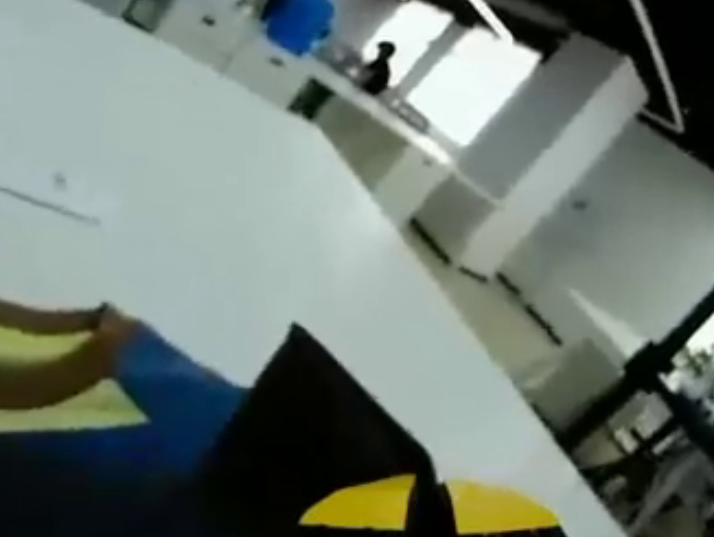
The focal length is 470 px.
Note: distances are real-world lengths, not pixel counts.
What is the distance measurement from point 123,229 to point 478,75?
5.531 meters

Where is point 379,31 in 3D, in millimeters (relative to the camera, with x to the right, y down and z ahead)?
(228, -3314, 5943)

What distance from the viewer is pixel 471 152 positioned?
172.12 inches

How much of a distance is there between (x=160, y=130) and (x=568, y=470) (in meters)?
0.546

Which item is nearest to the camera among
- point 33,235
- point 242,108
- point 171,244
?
point 33,235

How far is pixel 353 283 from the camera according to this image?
45.4 cm

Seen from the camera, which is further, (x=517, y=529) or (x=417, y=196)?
(x=417, y=196)

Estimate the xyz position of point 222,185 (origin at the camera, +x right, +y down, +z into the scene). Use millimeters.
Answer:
(-132, -80, 436)

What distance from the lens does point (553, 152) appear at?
385.0 centimetres

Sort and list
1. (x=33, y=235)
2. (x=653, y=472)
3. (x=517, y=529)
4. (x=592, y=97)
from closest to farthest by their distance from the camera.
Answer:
(x=517, y=529) < (x=33, y=235) < (x=653, y=472) < (x=592, y=97)

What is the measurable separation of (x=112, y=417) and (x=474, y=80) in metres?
5.632

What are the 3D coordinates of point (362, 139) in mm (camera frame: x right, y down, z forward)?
(22, -839, 2957)

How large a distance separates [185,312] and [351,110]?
304.0 centimetres

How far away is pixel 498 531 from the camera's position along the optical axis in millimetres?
79

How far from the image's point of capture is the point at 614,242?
4.227 m

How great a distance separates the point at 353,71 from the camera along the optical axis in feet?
12.744

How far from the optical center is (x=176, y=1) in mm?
1673

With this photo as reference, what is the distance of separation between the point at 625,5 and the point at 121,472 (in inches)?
165.38

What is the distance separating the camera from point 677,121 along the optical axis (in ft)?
12.585

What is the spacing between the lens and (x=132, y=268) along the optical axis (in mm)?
260

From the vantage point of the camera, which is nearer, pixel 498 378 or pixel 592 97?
pixel 498 378

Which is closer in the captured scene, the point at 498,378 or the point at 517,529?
the point at 517,529

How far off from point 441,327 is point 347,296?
0.143m
